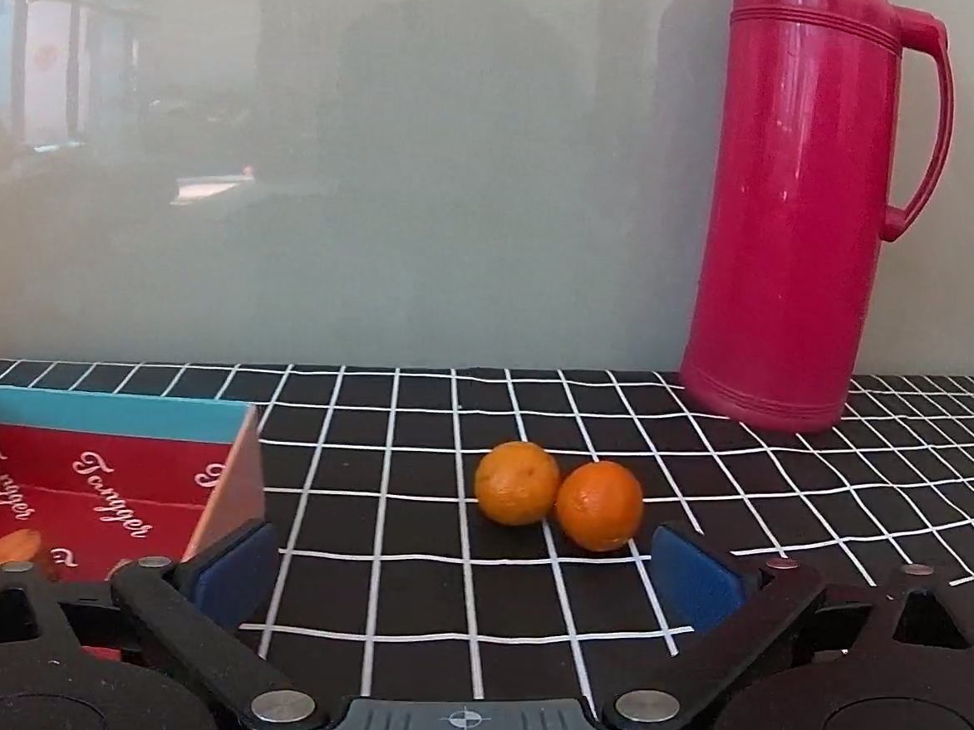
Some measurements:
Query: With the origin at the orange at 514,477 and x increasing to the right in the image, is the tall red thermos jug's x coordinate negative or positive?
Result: positive
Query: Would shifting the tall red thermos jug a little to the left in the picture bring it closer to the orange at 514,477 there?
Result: yes
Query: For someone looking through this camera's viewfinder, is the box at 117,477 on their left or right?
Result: left
